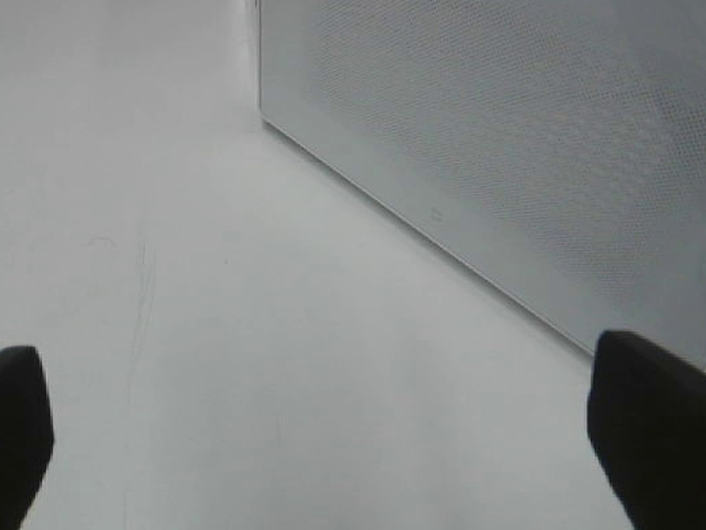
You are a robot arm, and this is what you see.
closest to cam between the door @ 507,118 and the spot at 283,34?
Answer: door @ 507,118
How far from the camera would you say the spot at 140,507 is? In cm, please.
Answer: 36.2
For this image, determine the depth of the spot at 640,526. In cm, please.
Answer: 11.3
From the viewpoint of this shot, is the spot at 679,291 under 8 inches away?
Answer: nope
